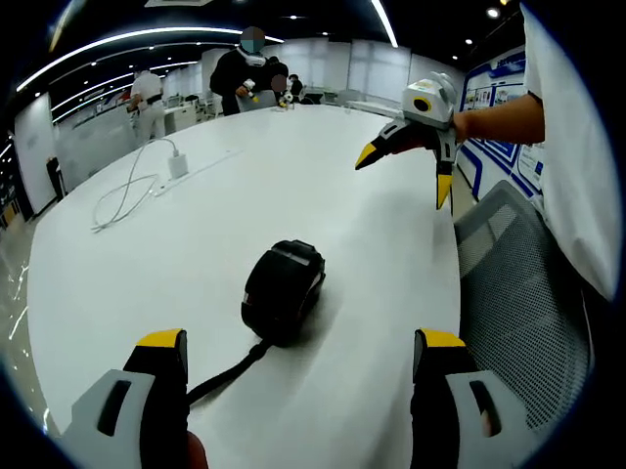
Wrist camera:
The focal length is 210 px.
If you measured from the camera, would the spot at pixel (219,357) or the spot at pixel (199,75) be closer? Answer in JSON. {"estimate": "spot at pixel (219,357)"}
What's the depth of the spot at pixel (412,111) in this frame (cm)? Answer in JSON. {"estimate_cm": 23.2}
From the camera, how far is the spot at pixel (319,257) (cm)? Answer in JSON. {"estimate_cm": 16.7}
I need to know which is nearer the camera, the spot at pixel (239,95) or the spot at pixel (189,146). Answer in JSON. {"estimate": "spot at pixel (189,146)"}
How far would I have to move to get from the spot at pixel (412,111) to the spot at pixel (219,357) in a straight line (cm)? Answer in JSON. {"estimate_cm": 38.7}
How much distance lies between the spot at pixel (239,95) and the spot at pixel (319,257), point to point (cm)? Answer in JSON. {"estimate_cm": 146.3}
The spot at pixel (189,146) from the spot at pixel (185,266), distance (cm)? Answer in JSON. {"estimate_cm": 58.1}
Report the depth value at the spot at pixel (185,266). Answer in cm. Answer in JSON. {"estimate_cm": 23.6}
